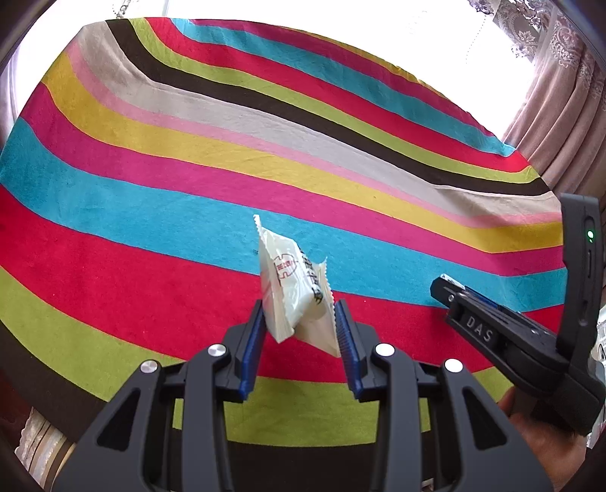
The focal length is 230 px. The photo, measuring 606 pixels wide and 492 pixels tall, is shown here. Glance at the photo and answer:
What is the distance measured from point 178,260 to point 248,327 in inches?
3.47

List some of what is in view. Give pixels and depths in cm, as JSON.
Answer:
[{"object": "striped cloth", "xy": [152, 189], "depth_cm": 17.4}, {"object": "white snack packet", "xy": [292, 280], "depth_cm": 10.1}]

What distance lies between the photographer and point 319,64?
342mm

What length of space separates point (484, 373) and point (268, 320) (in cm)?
22.9

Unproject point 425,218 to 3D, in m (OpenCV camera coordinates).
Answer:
(0.164, -0.040, 0.277)

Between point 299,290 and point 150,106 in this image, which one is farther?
point 150,106

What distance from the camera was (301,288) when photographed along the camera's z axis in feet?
0.323

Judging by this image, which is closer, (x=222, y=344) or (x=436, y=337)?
(x=222, y=344)

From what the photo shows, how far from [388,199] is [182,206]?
0.231 meters

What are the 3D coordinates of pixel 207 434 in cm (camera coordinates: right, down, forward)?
(-2.3, 4.6, 4.0)

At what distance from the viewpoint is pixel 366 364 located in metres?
0.072

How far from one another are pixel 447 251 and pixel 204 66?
1.479 feet

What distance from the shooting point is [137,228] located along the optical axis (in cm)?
14.9

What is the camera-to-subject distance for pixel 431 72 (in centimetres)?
35.9

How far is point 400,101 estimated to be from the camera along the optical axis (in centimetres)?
38.3

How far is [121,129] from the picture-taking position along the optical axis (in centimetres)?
18.4

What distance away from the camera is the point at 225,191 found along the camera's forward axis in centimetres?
19.9

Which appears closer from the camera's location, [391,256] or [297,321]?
[297,321]
